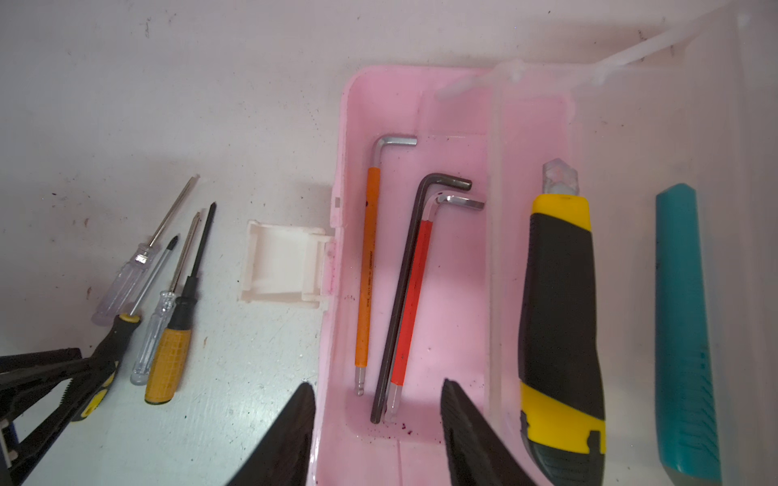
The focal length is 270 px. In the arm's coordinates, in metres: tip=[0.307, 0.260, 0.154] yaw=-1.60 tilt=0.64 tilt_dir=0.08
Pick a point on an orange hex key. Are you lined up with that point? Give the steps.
Orange hex key: pixel (367, 269)
Spot straight below the gripper: (383, 335)
Offset right in the picture ≈ -0.012 m
Offset up in the picture ≈ 0.051 m
Picture right, in the arm's axes = (cos(yaw), sin(yaw)) = (cos(-1.60), sin(-1.60)) = (-0.029, -1.000)
Picture up, in the arm's axes = (-sin(yaw), cos(yaw)) = (1.000, -0.029)
Move = offset right · picture right + offset up · picture up = -0.012 · (-0.029, -1.000) + 0.051 · (1.000, -0.029) = (0.051, 0.011) m
Target = tip + move = (0.307, 0.260) + (0.051, 0.011) = (0.358, 0.271) m
Length of the move = √(0.051² + 0.011²) = 0.052 m
Lined up (within 0.02 m)? 0.052 ≥ 0.02, so no
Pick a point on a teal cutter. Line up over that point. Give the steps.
Teal cutter: pixel (684, 336)
Spot straight below the gripper: (383, 335)
Offset right in the picture ≈ 0.159 m
Offset up in the picture ≈ 0.012 m
Picture right, in the arm's axes = (cos(yaw), sin(yaw)) = (cos(-1.60), sin(-1.60)) = (-0.029, -1.000)
Picture up, in the arm's axes = (-sin(yaw), cos(yaw)) = (1.000, -0.029)
Move = offset right · picture right + offset up · picture up = 0.159 · (-0.029, -1.000) + 0.012 · (1.000, -0.029) = (0.007, -0.159) m
Target = tip + move = (0.307, 0.260) + (0.007, -0.159) = (0.314, 0.101) m
Length of the move = √(0.007² + (-0.159)²) = 0.159 m
Lined up before the move (within 0.02 m)? 0.159 ≥ 0.02, so no
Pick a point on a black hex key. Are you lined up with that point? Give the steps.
Black hex key: pixel (400, 303)
Spot straight below the gripper: (383, 335)
Offset right in the picture ≈ 0.015 m
Offset up in the picture ≈ 0.024 m
Picture right, in the arm's axes = (cos(yaw), sin(yaw)) = (cos(-1.60), sin(-1.60)) = (-0.029, -1.000)
Picture up, in the arm's axes = (-sin(yaw), cos(yaw)) = (1.000, -0.029)
Move = offset right · picture right + offset up · picture up = 0.015 · (-0.029, -1.000) + 0.024 · (1.000, -0.029) = (0.024, -0.016) m
Target = tip + move = (0.307, 0.260) + (0.024, -0.016) = (0.331, 0.244) m
Length of the move = √(0.024² + (-0.016)²) = 0.029 m
Lined up (within 0.02 m)? 0.029 ≥ 0.02, so no
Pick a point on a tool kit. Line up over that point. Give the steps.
Tool kit: pixel (341, 176)
Spot straight below the gripper: (383, 335)
Offset right in the picture ≈ -0.024 m
Offset up in the picture ≈ 0.103 m
Picture right, in the arm's axes = (cos(yaw), sin(yaw)) = (cos(-1.60), sin(-1.60)) = (-0.029, -1.000)
Picture up, in the arm's axes = (-sin(yaw), cos(yaw)) = (1.000, -0.029)
Move = offset right · picture right + offset up · picture up = -0.024 · (-0.029, -1.000) + 0.103 · (1.000, -0.029) = (0.104, 0.021) m
Target = tip + move = (0.307, 0.260) + (0.104, 0.021) = (0.411, 0.281) m
Length of the move = √(0.104² + 0.021²) = 0.106 m
Lined up before the move (within 0.02 m)? 0.106 ≥ 0.02, so no
